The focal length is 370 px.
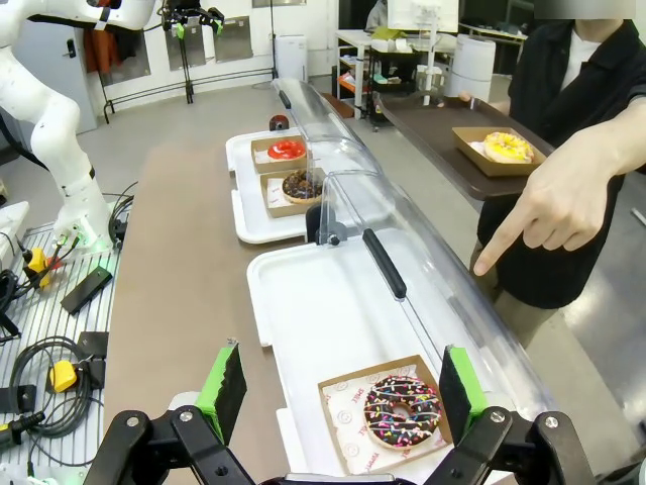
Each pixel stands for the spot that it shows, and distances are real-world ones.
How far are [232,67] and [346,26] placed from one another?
1451mm

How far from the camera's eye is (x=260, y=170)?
2.739 feet

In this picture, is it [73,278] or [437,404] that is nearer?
[437,404]

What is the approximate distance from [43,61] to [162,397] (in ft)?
13.32

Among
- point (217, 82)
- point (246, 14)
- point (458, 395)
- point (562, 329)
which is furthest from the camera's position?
point (217, 82)

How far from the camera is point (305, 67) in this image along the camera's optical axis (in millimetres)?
3711

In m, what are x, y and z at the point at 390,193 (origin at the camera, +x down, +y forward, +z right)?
(-0.082, 0.510, 0.094)

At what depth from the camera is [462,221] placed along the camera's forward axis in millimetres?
2120

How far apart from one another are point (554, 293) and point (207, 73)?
13.560 feet

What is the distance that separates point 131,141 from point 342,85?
6.785ft

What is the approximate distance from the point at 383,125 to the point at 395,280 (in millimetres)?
3013

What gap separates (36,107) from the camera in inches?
24.87

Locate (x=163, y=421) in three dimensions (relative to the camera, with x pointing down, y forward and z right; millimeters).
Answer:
(55, 101, -52)

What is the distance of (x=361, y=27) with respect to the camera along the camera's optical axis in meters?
3.89

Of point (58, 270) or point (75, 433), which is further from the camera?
point (58, 270)

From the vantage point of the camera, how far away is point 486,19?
14.019 feet

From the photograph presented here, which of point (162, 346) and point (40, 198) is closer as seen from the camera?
point (162, 346)

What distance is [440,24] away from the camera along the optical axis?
2749mm

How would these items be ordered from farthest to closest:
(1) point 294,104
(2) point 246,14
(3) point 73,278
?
(2) point 246,14 → (3) point 73,278 → (1) point 294,104

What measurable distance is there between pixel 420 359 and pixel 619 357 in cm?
167.2

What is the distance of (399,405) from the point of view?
16.11 inches

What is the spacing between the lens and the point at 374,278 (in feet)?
1.98

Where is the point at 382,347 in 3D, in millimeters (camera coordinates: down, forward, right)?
(136, 506, 83)
